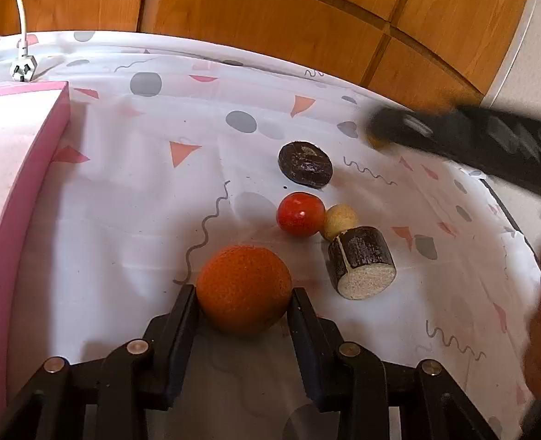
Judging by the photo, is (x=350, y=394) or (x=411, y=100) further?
(x=411, y=100)

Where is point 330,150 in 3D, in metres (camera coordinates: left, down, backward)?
(-0.062, -0.071, -0.279)

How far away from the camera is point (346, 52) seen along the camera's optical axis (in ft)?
1.33

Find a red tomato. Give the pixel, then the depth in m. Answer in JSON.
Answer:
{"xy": [300, 214], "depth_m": 0.162}

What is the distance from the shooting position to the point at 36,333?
0.246 ft

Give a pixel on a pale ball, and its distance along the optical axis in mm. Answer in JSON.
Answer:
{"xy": [340, 220], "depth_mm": 172}

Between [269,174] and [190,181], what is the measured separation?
0.210ft

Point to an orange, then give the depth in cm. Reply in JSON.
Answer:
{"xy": [242, 290], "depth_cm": 10.3}

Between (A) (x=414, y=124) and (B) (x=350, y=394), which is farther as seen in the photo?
(A) (x=414, y=124)

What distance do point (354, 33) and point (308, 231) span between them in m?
0.40

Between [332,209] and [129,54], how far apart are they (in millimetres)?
317

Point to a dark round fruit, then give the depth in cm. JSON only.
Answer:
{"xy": [305, 164], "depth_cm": 20.8}

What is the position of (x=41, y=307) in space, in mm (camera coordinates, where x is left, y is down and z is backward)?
(92, 36, -83)

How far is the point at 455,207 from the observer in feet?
1.04

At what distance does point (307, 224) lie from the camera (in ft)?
0.54

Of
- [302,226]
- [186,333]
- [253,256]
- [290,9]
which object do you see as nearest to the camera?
[186,333]

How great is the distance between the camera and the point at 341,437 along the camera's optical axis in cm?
5.1

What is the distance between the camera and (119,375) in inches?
2.30

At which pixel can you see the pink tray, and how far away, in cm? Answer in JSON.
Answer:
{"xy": [26, 184], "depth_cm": 9.5}

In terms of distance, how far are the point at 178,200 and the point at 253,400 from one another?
113 mm

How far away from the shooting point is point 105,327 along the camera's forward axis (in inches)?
3.63

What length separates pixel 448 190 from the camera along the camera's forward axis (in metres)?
0.35
